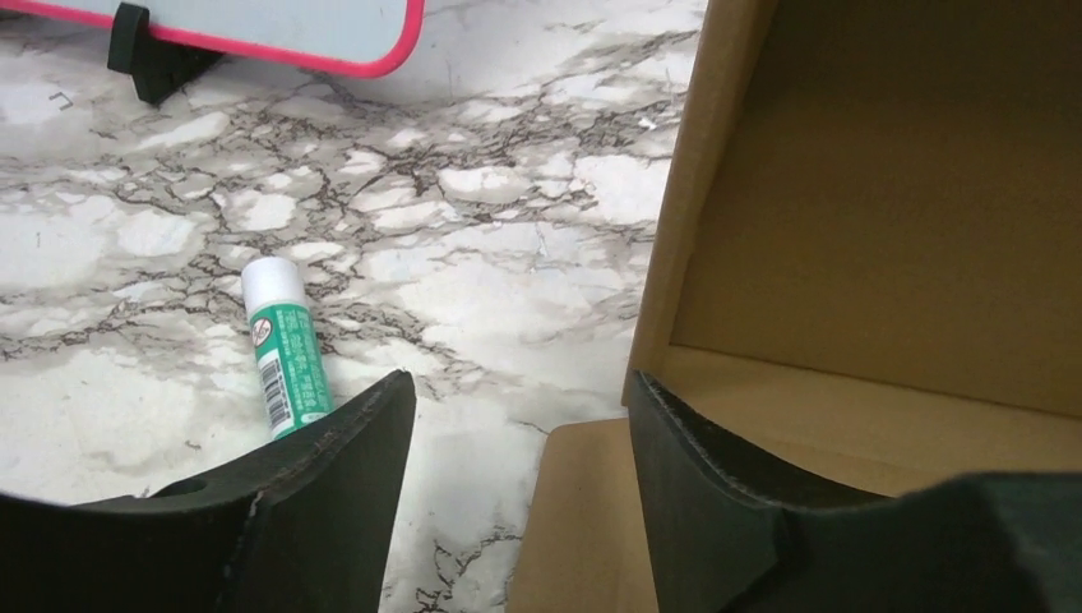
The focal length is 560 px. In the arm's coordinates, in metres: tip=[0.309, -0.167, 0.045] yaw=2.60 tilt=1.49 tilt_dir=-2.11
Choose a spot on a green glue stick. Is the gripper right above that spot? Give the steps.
Green glue stick: at (287, 351)
Spot straight below the gripper: (522, 432)
Offset right in the picture ≈ -0.073 m
Offset up in the picture ≈ 0.019 m
Picture right, in the arm's axes = (cos(yaw), sin(yaw)) = (cos(2.60), sin(2.60)) = (-0.857, 0.516)
Picture up, in the arm's axes = (-sin(yaw), cos(yaw)) = (-0.516, -0.857)
Move = offset right × picture right + offset up × picture up = -0.073 × (-0.857, 0.516) + 0.019 × (-0.516, -0.857) = (0.053, -0.054) m
Goal = tip + move = (0.309, -0.167) + (0.053, -0.054) = (0.362, -0.221) m
Length of the move = √(0.053² + (-0.054)²) = 0.076 m
Lined up (within 0.02 m)? 0.076 ≥ 0.02, so no
